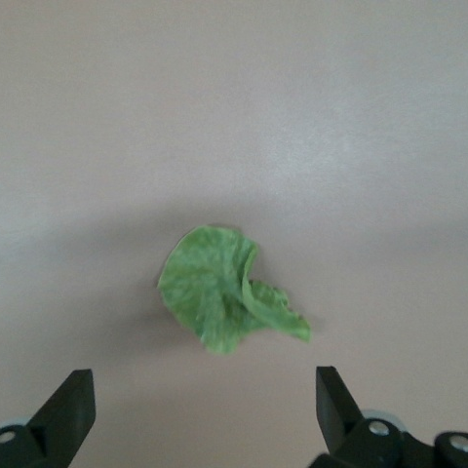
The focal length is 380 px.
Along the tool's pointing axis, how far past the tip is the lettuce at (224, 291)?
7.8 inches
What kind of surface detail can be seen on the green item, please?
Pale veins and wrinkles
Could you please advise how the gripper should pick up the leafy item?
Close the fingers gently around a raised fold so the soft leaf doesn't tear or get crushed.
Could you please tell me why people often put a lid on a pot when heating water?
A lid traps heat and steam, so the water boils faster and uses less energy.
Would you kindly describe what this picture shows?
A crinkled green leaf lies on a plain, pale surface, with two dark gripper fingers at the bottom edges of the view.
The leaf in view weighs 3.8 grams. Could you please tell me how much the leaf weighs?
The leaf weighs 3.8 grams.
